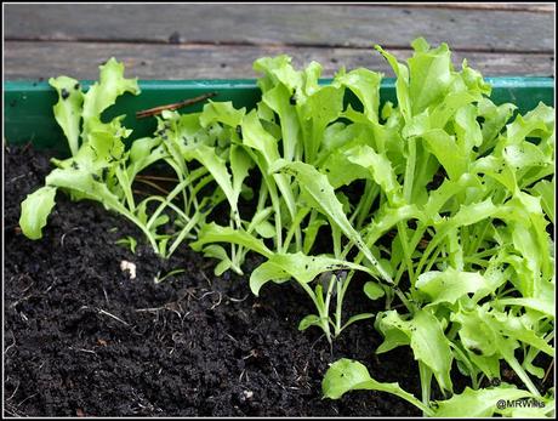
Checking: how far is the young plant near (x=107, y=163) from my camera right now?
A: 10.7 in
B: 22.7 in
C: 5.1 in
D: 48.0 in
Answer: B
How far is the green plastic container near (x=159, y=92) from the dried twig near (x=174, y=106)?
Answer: 0.4 in.
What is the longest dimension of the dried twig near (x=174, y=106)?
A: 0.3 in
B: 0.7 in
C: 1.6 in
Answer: C
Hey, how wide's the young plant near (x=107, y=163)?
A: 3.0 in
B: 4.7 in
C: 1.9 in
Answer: A
